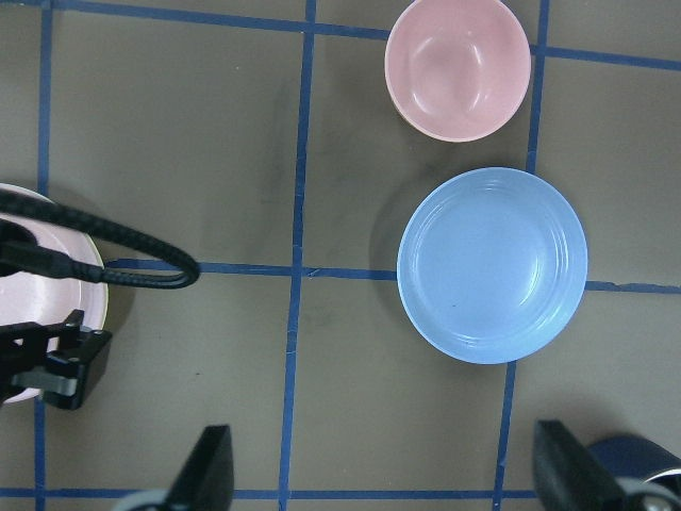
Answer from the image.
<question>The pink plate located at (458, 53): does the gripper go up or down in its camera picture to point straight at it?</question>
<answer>up</answer>
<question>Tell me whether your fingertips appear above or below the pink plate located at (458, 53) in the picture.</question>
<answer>below</answer>
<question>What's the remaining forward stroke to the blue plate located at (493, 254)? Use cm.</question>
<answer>36.6</answer>
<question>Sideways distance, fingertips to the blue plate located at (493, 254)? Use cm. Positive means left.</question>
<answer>-14.5</answer>
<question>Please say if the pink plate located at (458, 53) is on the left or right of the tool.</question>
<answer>right</answer>
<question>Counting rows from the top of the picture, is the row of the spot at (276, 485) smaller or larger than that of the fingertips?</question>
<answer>larger</answer>
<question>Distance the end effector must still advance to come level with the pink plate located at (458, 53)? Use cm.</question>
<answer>35.9</answer>
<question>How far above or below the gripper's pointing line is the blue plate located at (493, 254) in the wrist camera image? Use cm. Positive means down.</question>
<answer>-1.8</answer>
